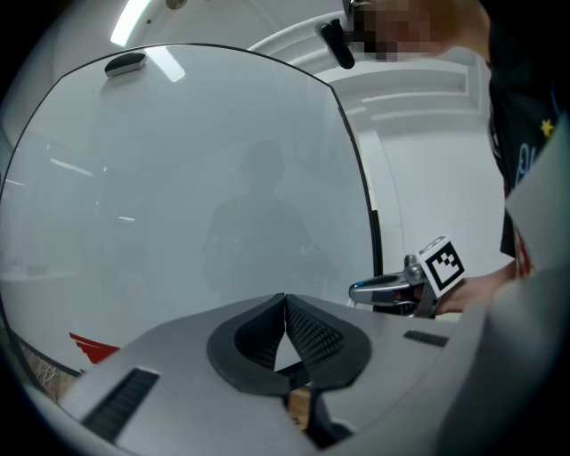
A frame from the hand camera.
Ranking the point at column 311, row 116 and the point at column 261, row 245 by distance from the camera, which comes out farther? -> point at column 311, row 116
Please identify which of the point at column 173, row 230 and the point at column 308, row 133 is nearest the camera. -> point at column 173, row 230
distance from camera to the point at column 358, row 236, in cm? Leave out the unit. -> 32
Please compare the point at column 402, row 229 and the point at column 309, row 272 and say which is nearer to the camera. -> point at column 309, row 272
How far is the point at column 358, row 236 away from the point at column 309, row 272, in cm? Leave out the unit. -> 17
